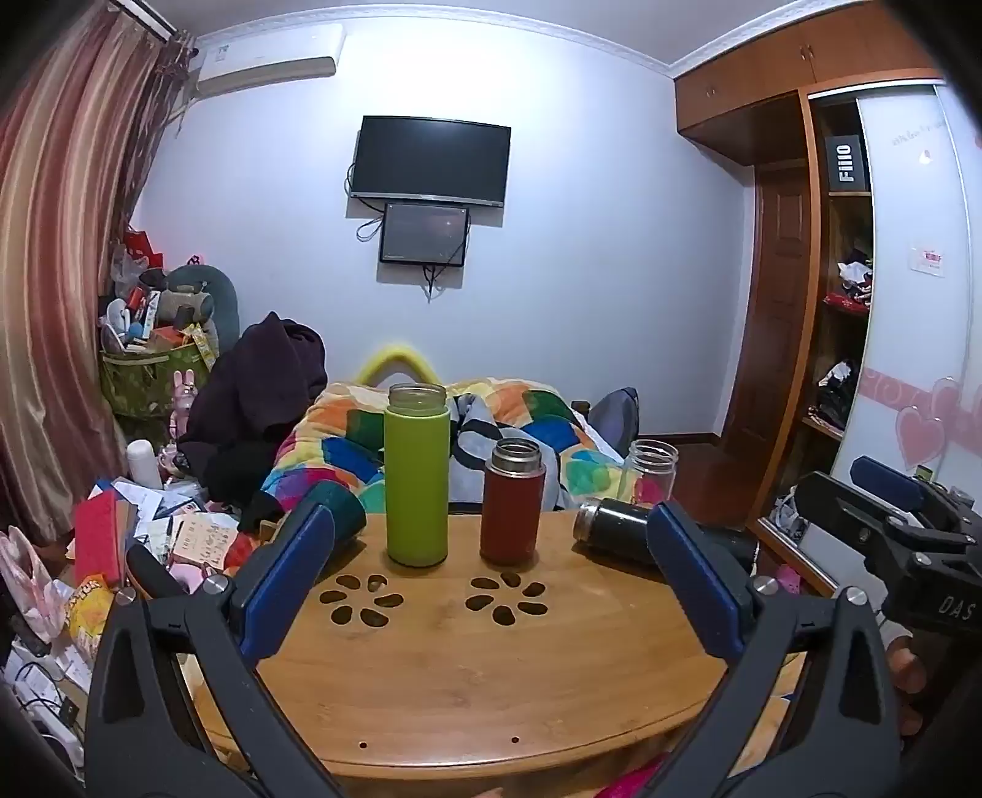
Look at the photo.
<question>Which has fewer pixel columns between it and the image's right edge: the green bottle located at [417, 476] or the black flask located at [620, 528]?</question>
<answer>the black flask</answer>
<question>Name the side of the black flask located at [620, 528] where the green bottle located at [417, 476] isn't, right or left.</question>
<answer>right</answer>
